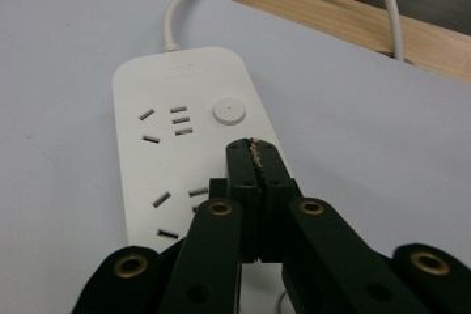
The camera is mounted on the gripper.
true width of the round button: 14 millimeters
